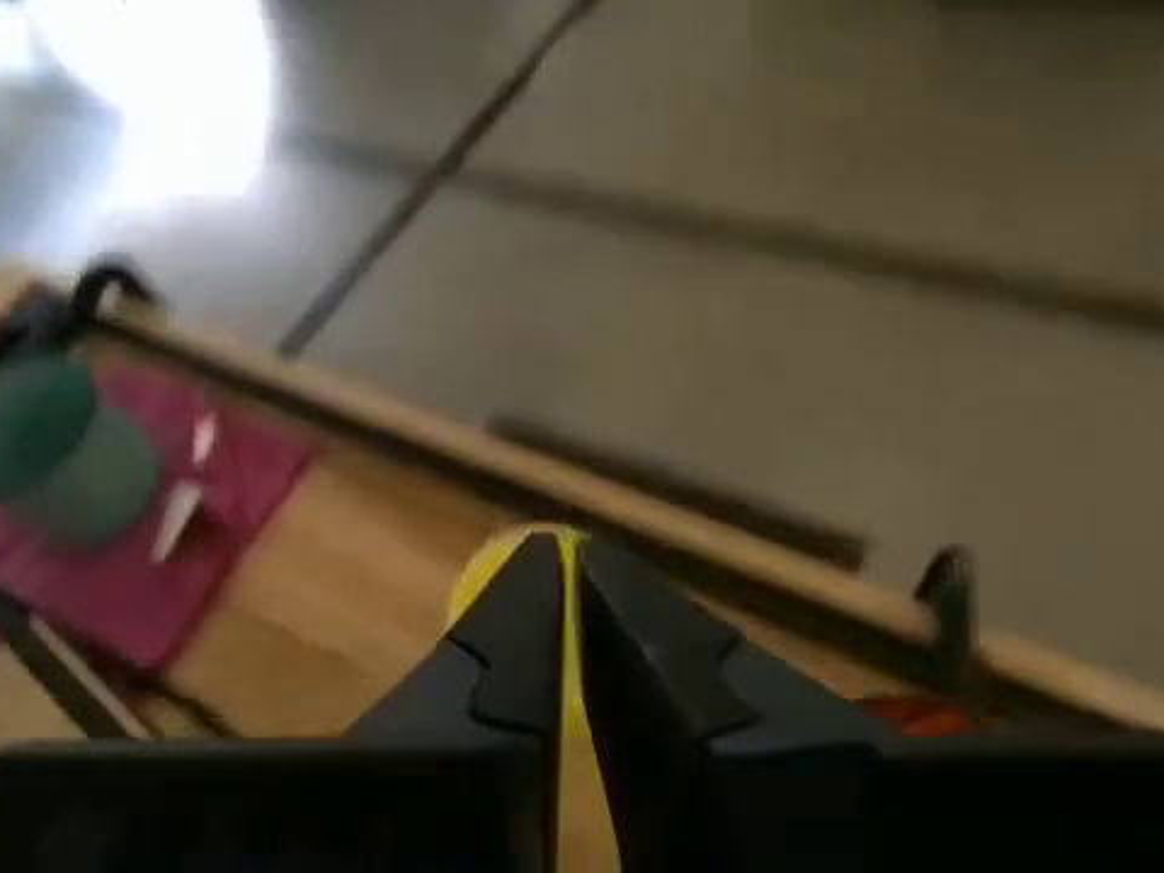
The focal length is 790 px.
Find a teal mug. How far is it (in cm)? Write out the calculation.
Pixel: (47, 452)
Edge pixels: (21, 522), (93, 384)
Size in pixels = √((93 − 21)² + (522 − 384)²) = 156 px
Physical size ≈ 10.3 cm
Distance = focal length × physical size ÷ size in pixels = 790 × 10.3 ÷ 156 = 52.2 cm
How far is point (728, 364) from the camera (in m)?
1.590
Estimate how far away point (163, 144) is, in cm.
249.6
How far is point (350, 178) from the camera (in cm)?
221.3
